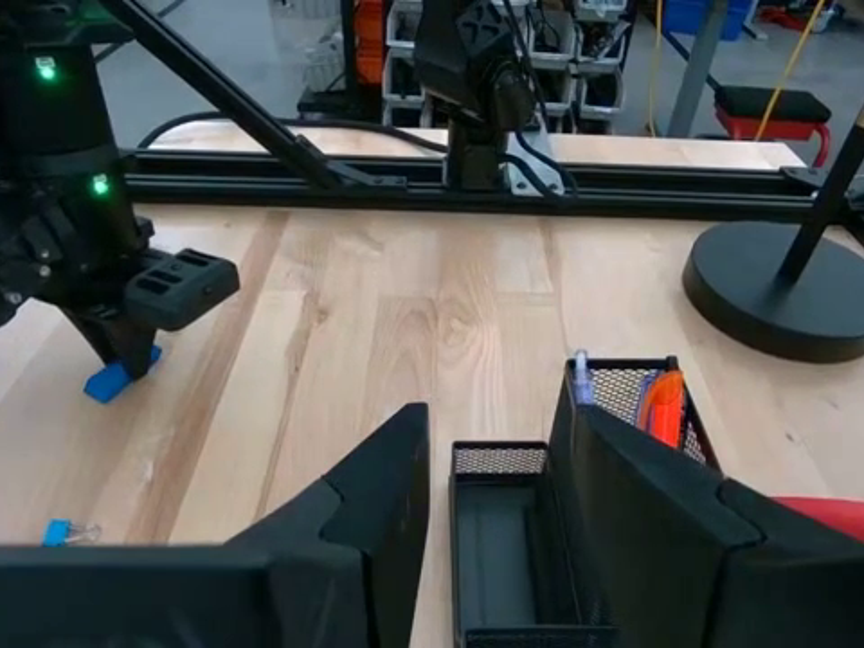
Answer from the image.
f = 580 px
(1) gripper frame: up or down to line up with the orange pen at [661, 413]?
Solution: down
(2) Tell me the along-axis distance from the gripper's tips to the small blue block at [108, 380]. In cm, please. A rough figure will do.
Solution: 24 centimeters
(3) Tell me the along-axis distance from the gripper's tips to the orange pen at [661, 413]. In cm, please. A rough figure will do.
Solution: 12 centimeters
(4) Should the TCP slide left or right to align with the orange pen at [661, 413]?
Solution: right
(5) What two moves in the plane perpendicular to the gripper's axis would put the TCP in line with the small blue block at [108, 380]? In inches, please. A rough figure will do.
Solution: 9 inches left, 4 inches down
